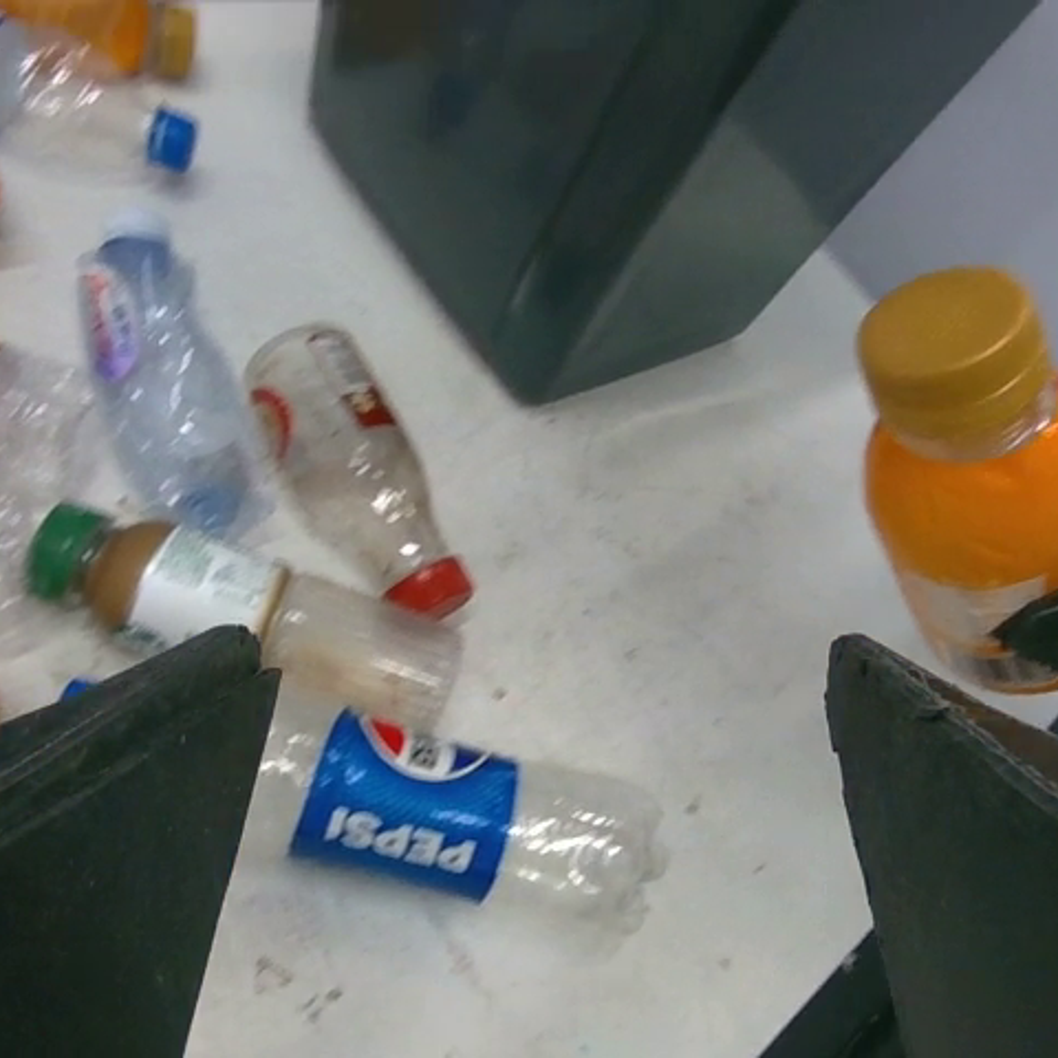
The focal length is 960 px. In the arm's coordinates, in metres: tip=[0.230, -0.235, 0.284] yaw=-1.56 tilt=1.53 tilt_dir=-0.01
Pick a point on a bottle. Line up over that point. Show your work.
Bottle: pixel (997, 461)
Where the gripper would land: (261, 989)
Offset right in the picture ≈ 0.108 m
Offset up in the picture ≈ 0.071 m
Picture right, in the arm's axes = (cos(yaw), sin(yaw)) = (cos(-1.56), sin(-1.56)) = (0.011, -1.000)
Picture up, in the arm's axes = (-sin(yaw), cos(yaw)) = (1.000, 0.011)
Move = offset right × picture right + offset up × picture up = 0.108 × (0.011, -1.000) + 0.071 × (1.000, 0.011) = (0.072, -0.107) m
New position = tip + move = (0.230, -0.235) + (0.072, -0.107) = (0.302, -0.342) m
Distance to move = √(0.072² + (-0.107)²) = 0.129 m
Lined up already (within 0.02 m)? 0.129 ≥ 0.02, so no
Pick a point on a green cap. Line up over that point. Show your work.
Green cap: pixel (69, 530)
Where the gripper would land: (261, 989)
Offset right in the picture ≈ -0.109 m
Offset up in the picture ≈ 0.143 m
Picture right, in the arm's axes = (cos(yaw), sin(yaw)) = (cos(-1.56), sin(-1.56)) = (0.011, -1.000)
Picture up, in the arm's axes = (-sin(yaw), cos(yaw)) = (1.000, 0.011)
Move = offset right × picture right + offset up × picture up = -0.109 × (0.011, -1.000) + 0.143 × (1.000, 0.011) = (0.142, 0.111) m
New position = tip + move = (0.230, -0.235) + (0.142, 0.111) = (0.372, -0.124) m
Distance to move = √(0.142² + 0.111²) = 0.180 m
Lined up already (within 0.02 m)? 0.180 ≥ 0.02, so no
